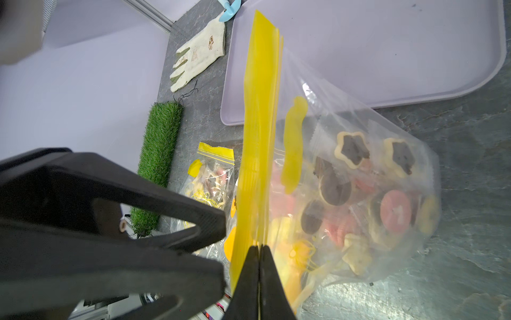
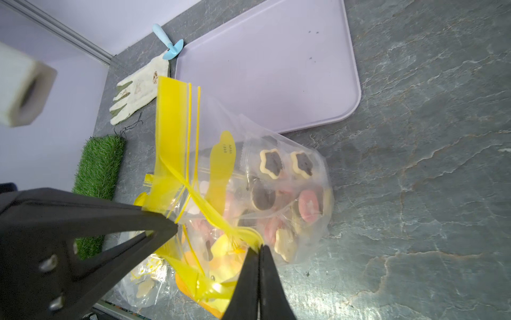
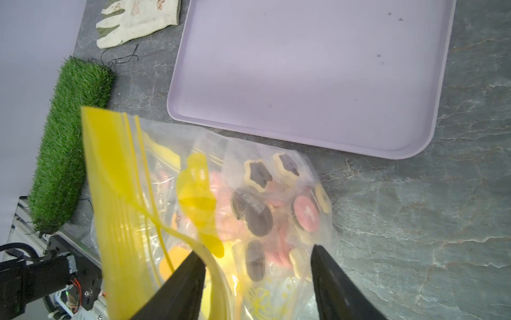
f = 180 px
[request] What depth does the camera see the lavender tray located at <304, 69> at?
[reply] around 10 in
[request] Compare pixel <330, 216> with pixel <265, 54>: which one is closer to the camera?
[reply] pixel <330, 216>
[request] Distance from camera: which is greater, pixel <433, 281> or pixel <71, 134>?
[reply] pixel <71, 134>
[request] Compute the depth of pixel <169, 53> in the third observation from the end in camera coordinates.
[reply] around 27 in
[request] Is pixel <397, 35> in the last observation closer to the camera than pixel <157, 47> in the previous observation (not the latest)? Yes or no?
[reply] yes
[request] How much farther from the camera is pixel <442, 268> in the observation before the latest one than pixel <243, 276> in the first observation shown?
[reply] 4 in
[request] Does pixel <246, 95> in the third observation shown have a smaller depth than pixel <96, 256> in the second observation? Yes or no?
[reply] no
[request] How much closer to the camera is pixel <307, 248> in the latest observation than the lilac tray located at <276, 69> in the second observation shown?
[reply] 5 in
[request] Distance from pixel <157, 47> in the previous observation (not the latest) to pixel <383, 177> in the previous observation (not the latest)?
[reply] around 26 in
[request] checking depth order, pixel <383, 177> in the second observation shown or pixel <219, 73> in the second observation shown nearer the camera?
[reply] pixel <383, 177> in the second observation shown
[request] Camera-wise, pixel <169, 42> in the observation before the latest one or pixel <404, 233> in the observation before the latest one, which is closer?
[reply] pixel <404, 233> in the observation before the latest one
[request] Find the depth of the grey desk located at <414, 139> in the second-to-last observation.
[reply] around 8 in
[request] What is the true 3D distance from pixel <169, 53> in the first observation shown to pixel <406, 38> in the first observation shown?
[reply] around 29 in
